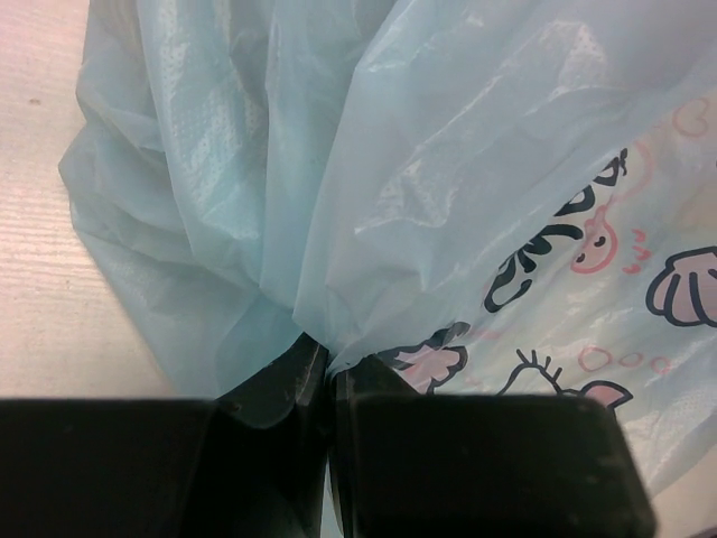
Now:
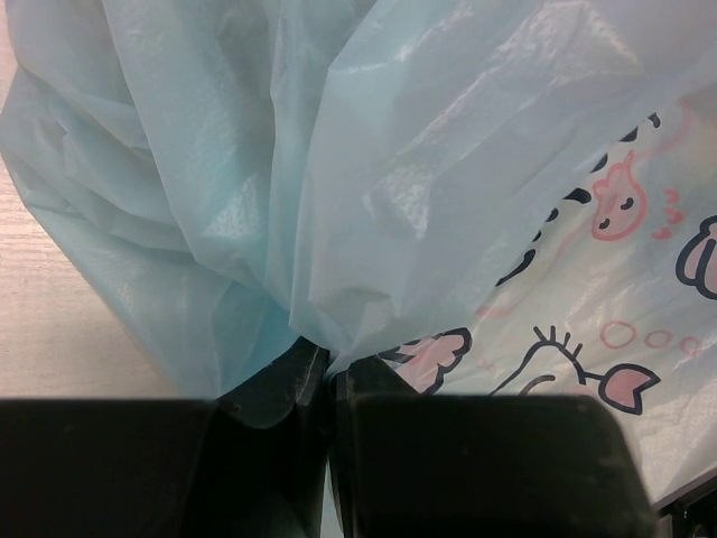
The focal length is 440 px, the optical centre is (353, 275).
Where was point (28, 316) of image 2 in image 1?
[86, 333]
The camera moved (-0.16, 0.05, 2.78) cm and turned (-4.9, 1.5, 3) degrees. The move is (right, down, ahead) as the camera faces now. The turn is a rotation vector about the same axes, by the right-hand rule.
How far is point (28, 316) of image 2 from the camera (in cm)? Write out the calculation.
In image 1: (86, 333)
Lens distortion: small
Without the rotation = (86, 333) rotated by (4.9, -1.5, -3) degrees = (75, 310)
Disparity in x = 75 − 28 = 47 px
Pixels from centre = 75 − 353 = -278 px
Depth = (focal length × move right − pixels from centre × move ahead) ÷ disparity = (440 × (-0.16) − (-278) × 2.78) ÷ 47 = (-70.4 − (-772.84)) ÷ 47 = 702.44 ÷ 47 = 14.9 cm
